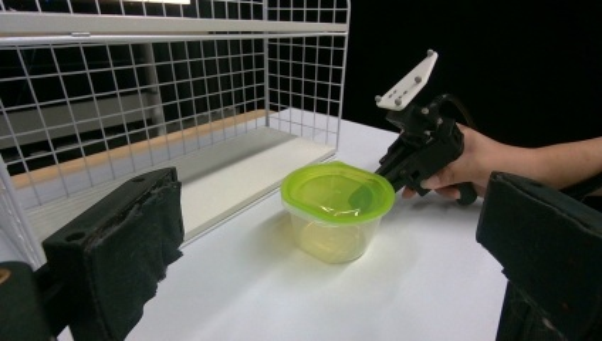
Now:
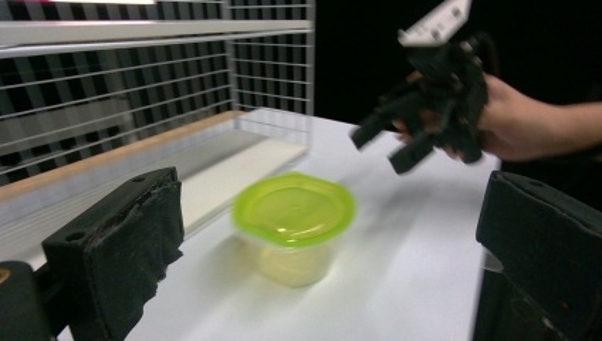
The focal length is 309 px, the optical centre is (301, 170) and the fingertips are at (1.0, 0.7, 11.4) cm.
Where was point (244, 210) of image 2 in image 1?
[292, 191]
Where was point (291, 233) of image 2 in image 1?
[335, 212]
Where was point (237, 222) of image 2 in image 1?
[287, 199]
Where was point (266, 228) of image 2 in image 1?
[312, 206]
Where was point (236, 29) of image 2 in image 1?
[273, 28]
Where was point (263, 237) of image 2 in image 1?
[310, 213]
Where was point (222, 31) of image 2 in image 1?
[260, 30]
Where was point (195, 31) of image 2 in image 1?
[234, 29]
